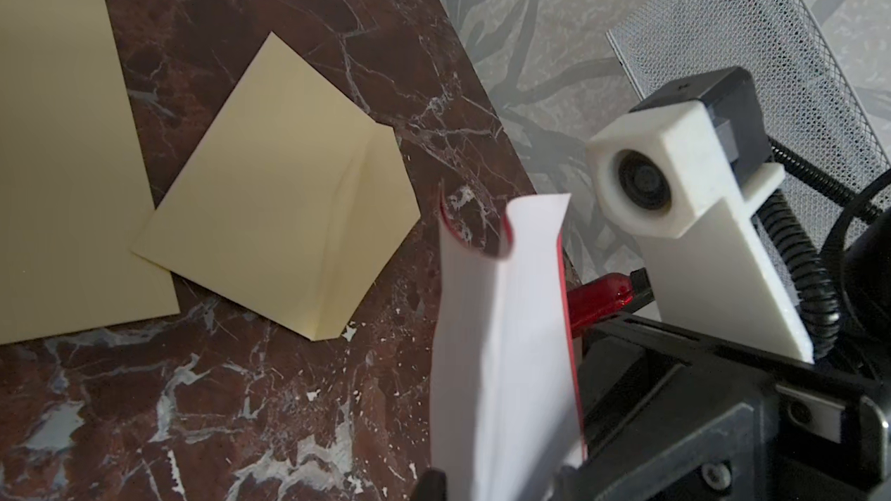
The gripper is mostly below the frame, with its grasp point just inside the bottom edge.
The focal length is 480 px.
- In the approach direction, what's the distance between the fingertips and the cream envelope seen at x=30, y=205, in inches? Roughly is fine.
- 5 inches
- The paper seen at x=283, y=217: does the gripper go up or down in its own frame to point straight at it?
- down
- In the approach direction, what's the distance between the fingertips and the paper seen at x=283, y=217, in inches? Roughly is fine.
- 9 inches
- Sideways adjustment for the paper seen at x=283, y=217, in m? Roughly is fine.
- 0.15 metres left
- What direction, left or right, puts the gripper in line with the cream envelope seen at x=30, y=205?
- left
